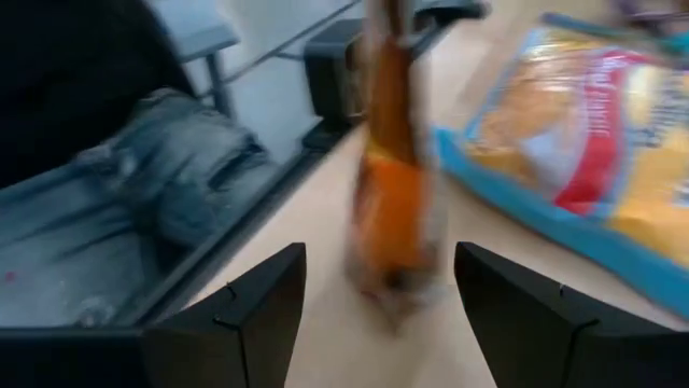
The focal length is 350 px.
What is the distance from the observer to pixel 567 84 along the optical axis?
0.537ft

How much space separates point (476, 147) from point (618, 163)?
0.171ft

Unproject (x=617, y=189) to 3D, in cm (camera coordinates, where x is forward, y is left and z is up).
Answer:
(12.9, -10.1, 0.3)

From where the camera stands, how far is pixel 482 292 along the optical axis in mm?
88

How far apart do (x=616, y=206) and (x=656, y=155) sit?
0.082 feet

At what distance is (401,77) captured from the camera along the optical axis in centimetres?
6.3

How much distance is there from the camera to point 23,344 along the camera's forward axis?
0.035 m

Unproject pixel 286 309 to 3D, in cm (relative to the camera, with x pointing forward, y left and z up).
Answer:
(8.4, 1.4, -2.7)

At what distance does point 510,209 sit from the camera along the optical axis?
153 mm

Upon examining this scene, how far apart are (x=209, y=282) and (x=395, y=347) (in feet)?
0.257

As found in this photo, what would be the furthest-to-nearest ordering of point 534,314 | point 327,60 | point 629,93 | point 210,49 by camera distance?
point 210,49 → point 327,60 → point 629,93 → point 534,314

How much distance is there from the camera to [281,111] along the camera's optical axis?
185.3 cm

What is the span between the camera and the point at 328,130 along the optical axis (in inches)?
8.34

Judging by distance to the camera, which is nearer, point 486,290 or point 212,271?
point 486,290

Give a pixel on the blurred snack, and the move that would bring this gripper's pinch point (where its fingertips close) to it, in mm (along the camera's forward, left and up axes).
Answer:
(393, 216), offset (-28, 0, 14)

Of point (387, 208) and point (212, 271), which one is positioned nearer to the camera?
point (387, 208)

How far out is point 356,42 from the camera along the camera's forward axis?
186mm

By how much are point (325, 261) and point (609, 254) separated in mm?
111
